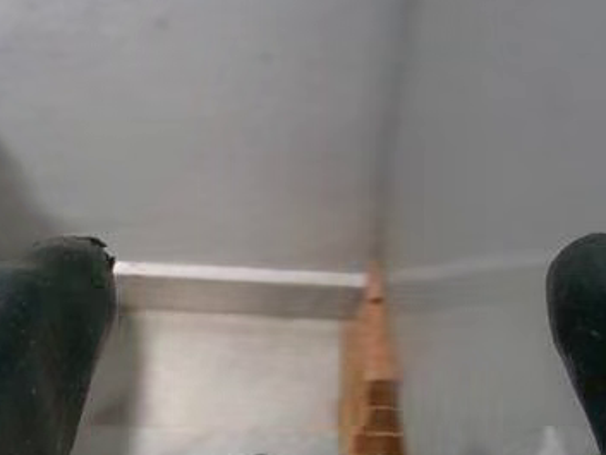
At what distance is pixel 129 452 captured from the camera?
0.818 m

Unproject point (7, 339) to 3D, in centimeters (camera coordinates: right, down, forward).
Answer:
(-2.9, 1.1, 6.7)

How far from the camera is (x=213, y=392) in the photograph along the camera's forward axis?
864 mm

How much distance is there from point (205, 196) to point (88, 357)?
2.333 ft

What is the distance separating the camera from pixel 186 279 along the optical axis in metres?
0.882

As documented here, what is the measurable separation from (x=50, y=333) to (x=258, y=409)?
2.648 ft

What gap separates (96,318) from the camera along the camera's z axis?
3.65 inches

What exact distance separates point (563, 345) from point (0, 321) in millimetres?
73

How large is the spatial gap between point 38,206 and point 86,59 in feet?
0.750

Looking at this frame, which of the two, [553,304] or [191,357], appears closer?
[553,304]

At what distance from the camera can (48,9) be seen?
2.036ft

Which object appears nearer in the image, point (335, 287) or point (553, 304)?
point (553, 304)

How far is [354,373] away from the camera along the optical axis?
2.595 ft

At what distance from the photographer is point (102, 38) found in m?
0.642

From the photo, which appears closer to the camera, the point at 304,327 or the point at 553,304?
the point at 553,304

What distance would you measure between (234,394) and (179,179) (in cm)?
28.1

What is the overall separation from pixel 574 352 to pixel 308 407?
31.16 inches

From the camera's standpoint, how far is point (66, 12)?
2.044 feet

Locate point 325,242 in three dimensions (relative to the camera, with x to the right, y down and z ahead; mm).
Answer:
(27, 19, 841)

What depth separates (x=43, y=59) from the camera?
0.661 meters

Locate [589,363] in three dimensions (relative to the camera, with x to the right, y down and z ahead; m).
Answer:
(0.037, 0.017, 0.088)
